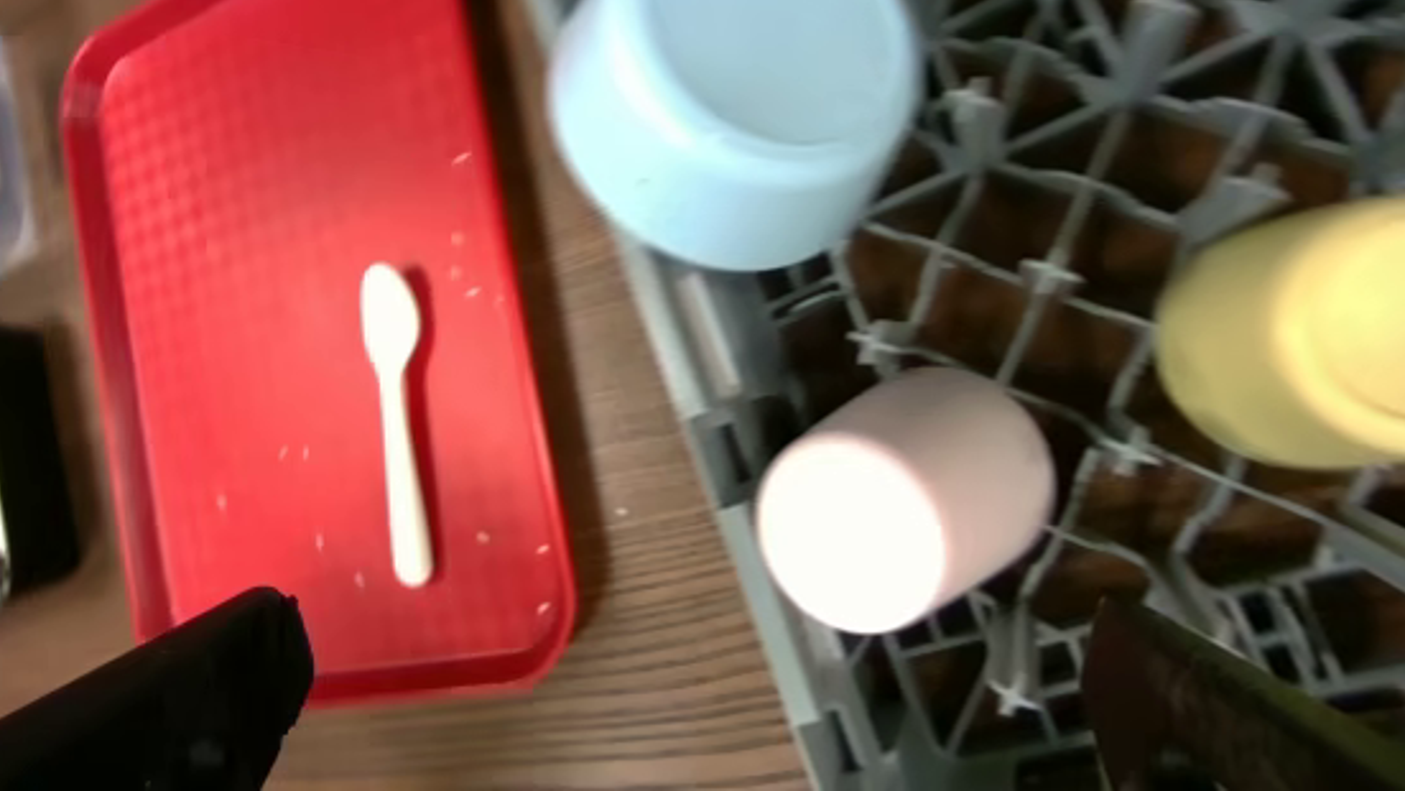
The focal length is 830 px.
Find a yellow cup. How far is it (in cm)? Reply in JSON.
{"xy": [1334, 345], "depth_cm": 17.8}
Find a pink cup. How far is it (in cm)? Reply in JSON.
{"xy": [909, 493], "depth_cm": 21.6}
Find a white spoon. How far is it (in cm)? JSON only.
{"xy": [393, 322], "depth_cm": 40.9}
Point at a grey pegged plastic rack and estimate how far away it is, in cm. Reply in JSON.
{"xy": [1220, 59], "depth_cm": 27.6}
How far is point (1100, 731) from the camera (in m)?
0.09
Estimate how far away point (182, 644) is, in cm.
7.5
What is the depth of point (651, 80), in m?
0.22
